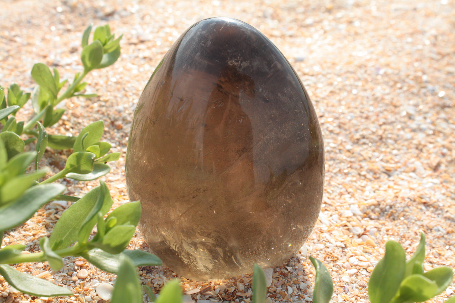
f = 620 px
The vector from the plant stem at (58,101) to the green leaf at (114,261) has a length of one hundred ten millimetres.
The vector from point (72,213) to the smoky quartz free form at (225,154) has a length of fifty-two millimetres.
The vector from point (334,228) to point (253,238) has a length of seventy-one millimetres.
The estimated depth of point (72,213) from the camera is one hundred ninety-three millimetres.
